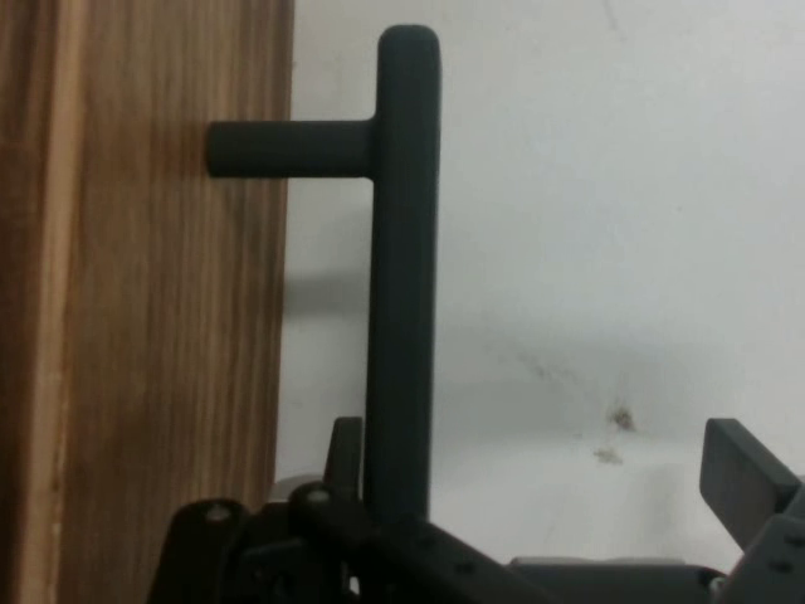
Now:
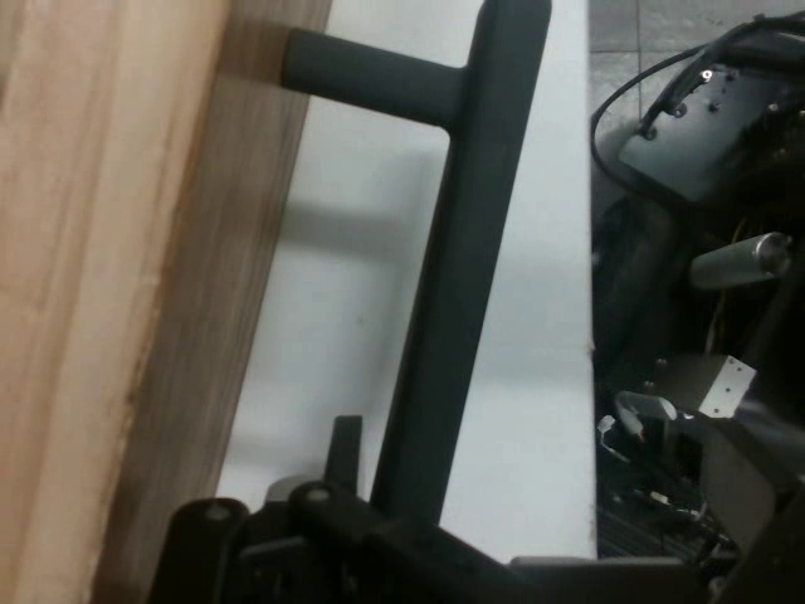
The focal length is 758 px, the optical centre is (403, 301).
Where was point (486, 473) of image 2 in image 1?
out of view
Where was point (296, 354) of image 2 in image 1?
out of view
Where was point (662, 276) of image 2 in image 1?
out of view
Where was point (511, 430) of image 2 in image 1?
out of view
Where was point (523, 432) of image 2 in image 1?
out of view
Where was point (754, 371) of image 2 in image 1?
out of view
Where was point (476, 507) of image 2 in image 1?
out of view
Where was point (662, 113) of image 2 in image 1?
out of view
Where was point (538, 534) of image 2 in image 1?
out of view
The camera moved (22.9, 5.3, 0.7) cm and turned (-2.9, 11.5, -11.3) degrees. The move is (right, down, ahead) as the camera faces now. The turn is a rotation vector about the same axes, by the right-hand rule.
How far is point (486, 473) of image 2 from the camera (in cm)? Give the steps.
Same point in image 1: out of view, so can't triangulate
Depth: about 24.3 cm
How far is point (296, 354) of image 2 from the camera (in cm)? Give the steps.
Same point in image 1: out of view, so can't triangulate
Depth: about 24.2 cm
